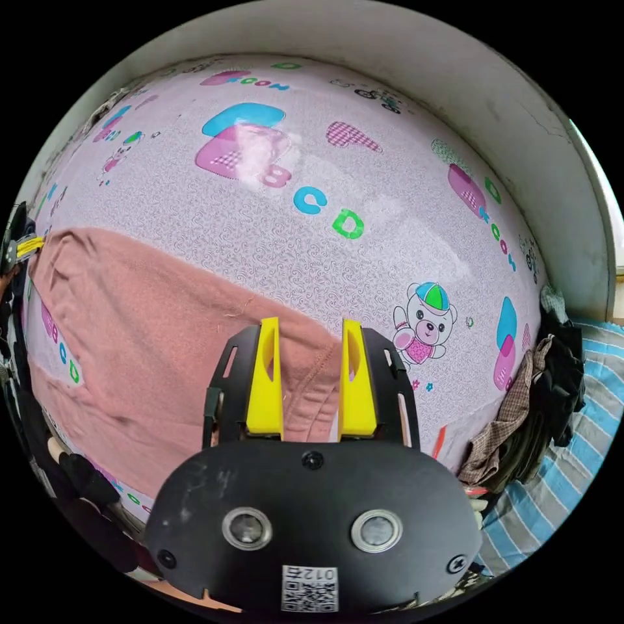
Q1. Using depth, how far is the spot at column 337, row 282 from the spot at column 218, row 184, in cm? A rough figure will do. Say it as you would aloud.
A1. Nineteen centimetres.

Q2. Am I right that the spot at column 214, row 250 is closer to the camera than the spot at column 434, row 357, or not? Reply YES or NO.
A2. YES.

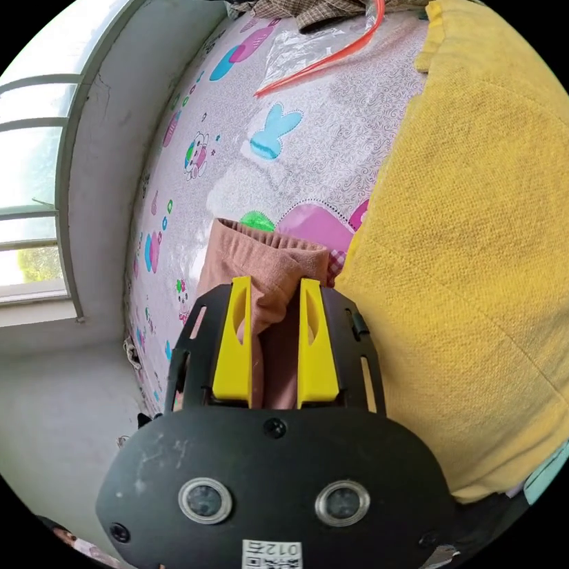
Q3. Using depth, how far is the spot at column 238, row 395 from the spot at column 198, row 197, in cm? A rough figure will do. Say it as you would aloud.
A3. Thirty-seven centimetres.

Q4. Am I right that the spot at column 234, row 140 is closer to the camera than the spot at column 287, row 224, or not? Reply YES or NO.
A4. NO.

